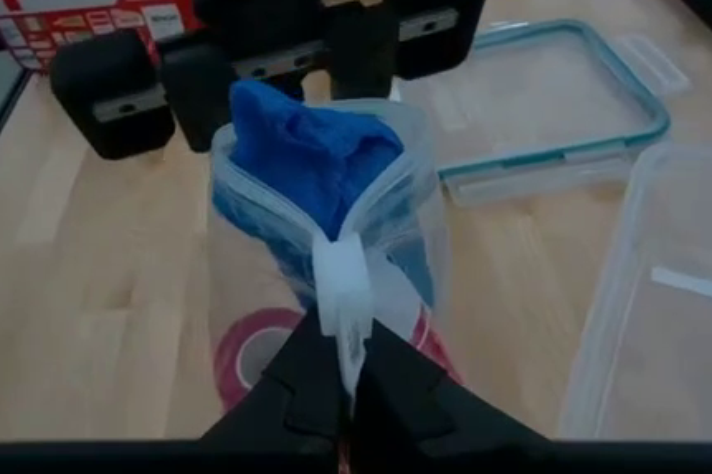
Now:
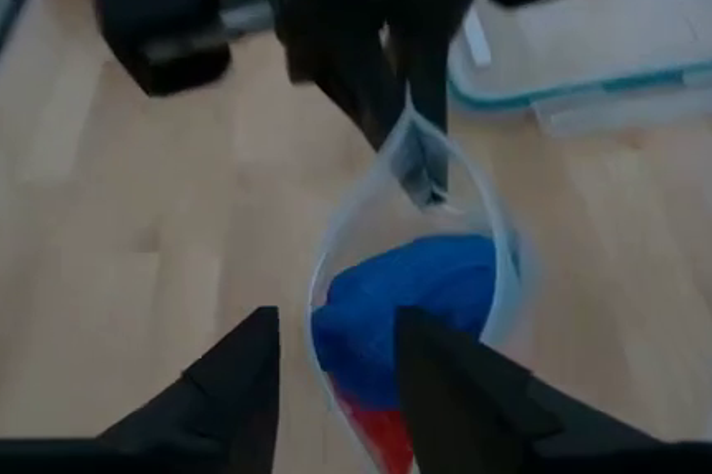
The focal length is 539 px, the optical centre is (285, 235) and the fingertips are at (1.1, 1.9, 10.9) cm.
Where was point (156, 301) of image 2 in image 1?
[124, 353]
